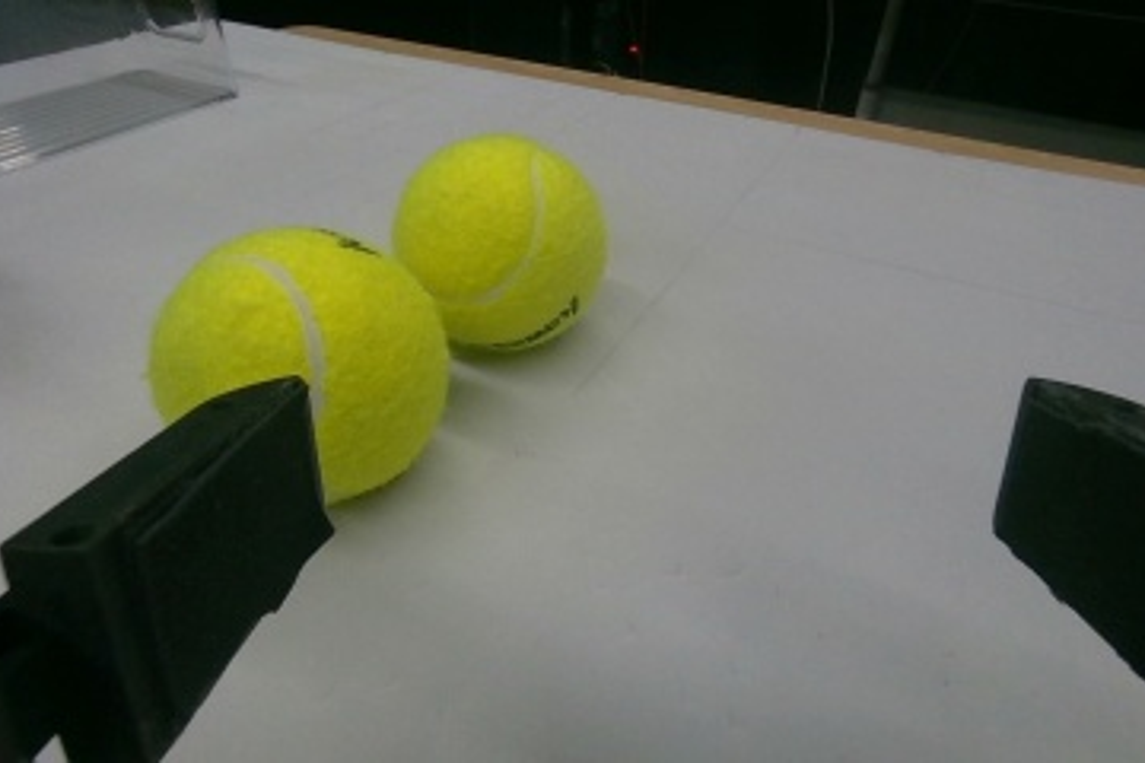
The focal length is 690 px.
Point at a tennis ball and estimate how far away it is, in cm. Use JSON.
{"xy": [294, 306], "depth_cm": 14.2}
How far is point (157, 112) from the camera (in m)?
0.389
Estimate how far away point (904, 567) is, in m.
0.168
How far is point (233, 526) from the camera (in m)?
0.070
